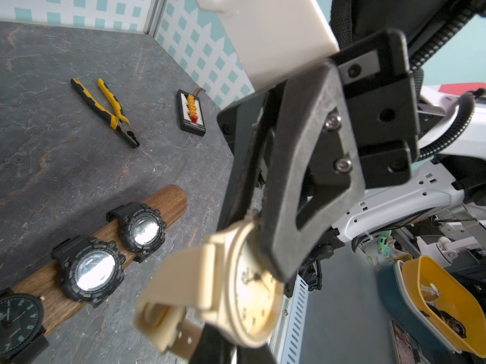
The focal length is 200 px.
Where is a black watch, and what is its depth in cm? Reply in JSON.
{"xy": [142, 234], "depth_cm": 24.1}
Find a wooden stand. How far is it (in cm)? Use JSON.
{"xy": [168, 200], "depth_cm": 29.9}
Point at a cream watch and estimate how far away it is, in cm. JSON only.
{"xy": [213, 278], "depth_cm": 5.4}
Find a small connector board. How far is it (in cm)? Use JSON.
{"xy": [188, 102], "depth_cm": 58.3}
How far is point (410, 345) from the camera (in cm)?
58.0
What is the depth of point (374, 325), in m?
0.549
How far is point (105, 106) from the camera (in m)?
0.432
